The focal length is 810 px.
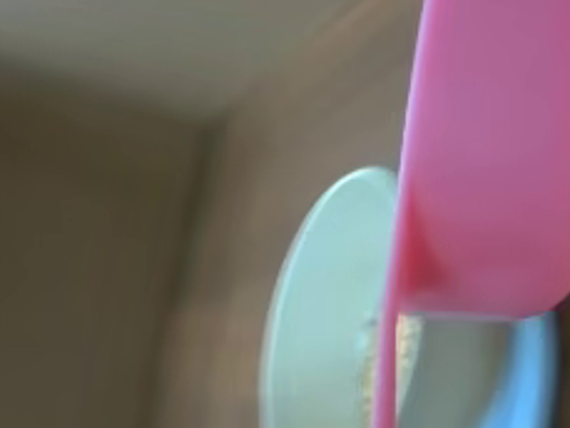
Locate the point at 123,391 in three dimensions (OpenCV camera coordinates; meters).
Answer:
(-0.223, 0.252, 1.152)

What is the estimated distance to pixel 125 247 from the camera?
1.179 m

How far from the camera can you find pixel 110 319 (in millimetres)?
1160

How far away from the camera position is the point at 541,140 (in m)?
0.114

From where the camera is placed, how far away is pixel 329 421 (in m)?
0.456

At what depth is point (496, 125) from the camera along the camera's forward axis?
0.373 ft

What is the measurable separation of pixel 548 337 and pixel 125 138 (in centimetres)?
90.1

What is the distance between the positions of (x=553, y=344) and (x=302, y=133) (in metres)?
0.479

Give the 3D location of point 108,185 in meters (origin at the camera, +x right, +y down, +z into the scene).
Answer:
(-0.244, -0.038, 1.182)

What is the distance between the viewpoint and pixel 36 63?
43.56 inches

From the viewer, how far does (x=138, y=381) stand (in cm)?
116.1

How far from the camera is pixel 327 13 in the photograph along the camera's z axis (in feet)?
2.656

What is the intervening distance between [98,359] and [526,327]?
0.863 metres

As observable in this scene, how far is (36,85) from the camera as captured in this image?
3.817 ft

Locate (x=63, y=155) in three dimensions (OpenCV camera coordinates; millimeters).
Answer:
(-300, -78, 1165)

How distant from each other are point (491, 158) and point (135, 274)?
1.097m
